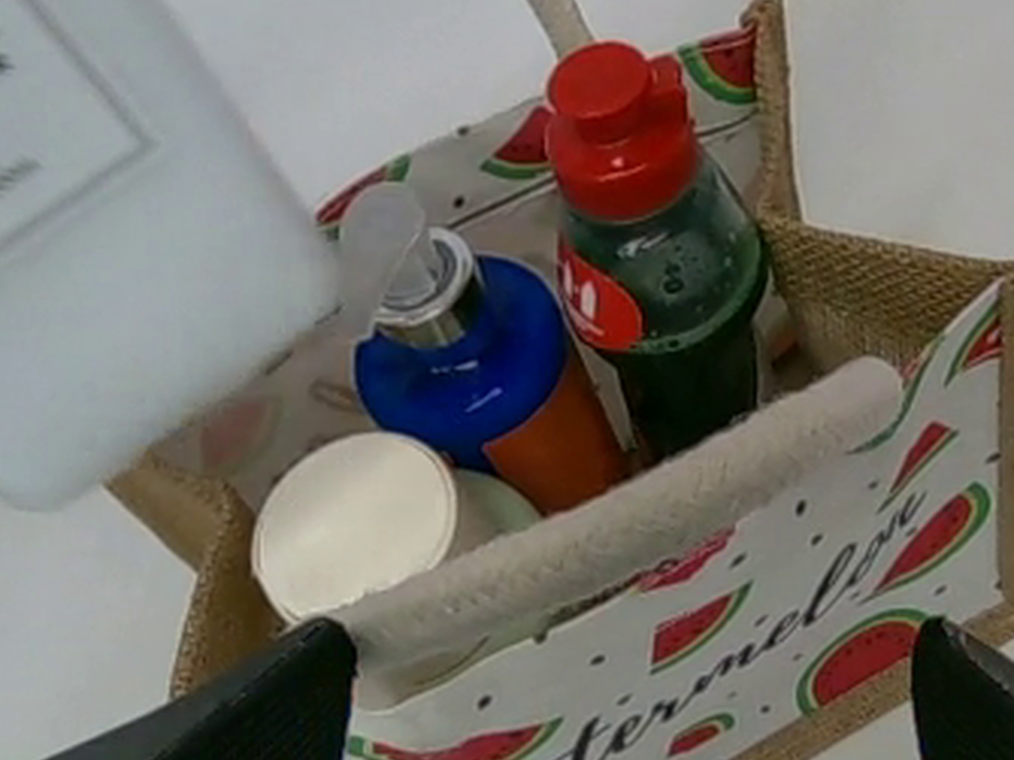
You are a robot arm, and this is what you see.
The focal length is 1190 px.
Width across the red cap, please. In inches, please.

About 1.1 in

What's the 3D distance the red cap at x=618, y=107 to the bag at x=767, y=573? In inches, please.

About 4.0 in

